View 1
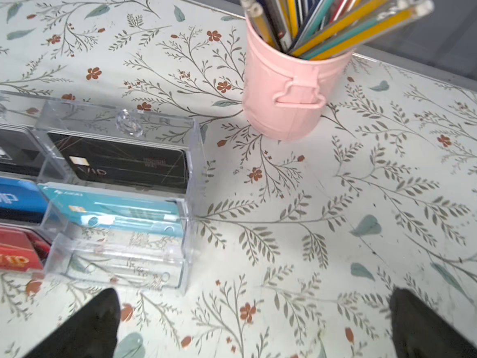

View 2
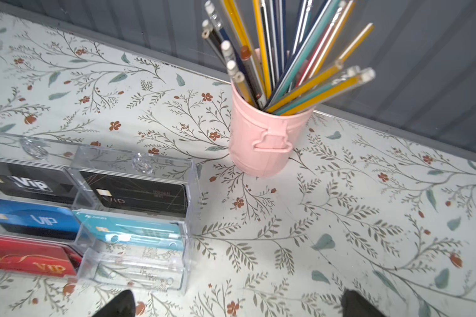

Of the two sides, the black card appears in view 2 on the left.
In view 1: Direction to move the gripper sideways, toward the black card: left.
